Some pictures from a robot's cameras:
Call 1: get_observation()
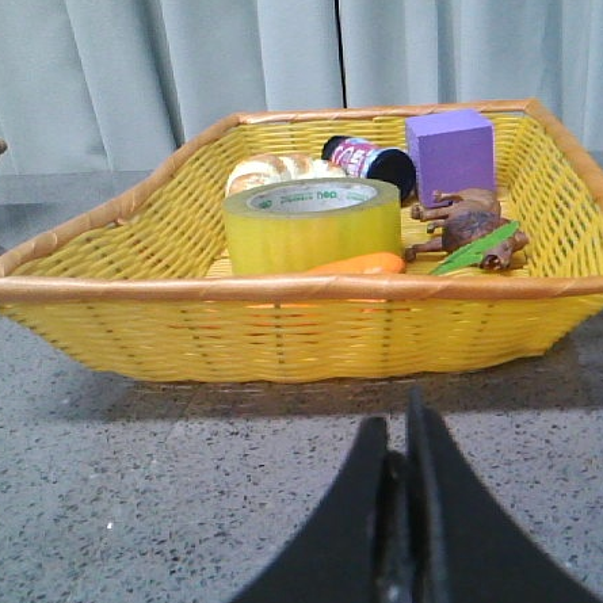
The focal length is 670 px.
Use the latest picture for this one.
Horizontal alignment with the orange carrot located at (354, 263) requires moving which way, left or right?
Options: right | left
left
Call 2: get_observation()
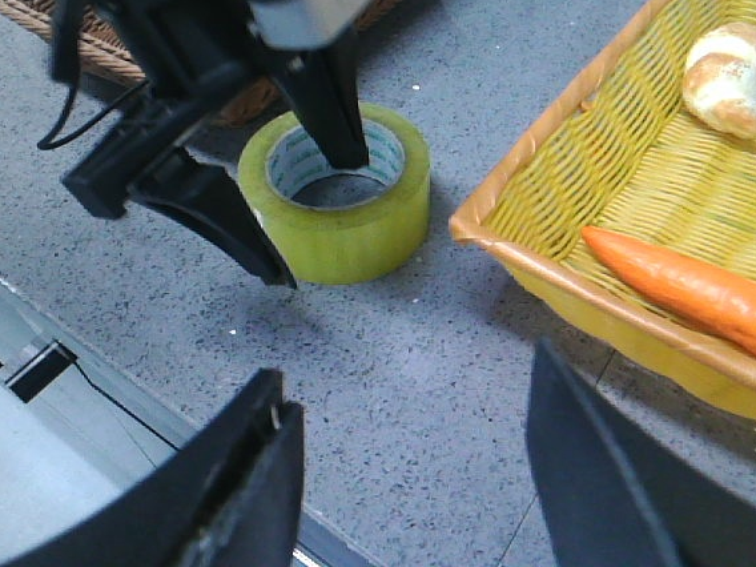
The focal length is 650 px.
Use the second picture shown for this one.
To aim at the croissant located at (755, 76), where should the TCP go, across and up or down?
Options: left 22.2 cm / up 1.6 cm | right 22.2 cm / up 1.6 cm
right 22.2 cm / up 1.6 cm
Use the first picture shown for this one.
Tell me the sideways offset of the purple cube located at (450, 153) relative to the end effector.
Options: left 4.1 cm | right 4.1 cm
right 4.1 cm
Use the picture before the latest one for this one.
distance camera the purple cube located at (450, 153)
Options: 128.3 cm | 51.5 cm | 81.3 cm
51.5 cm
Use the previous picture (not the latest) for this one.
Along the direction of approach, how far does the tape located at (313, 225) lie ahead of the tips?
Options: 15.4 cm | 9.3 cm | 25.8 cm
25.8 cm
